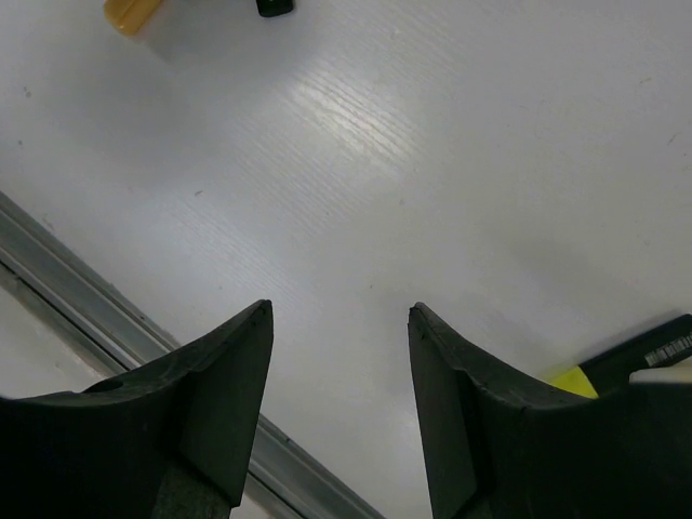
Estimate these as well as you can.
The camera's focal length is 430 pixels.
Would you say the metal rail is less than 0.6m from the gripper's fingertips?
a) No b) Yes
b) Yes
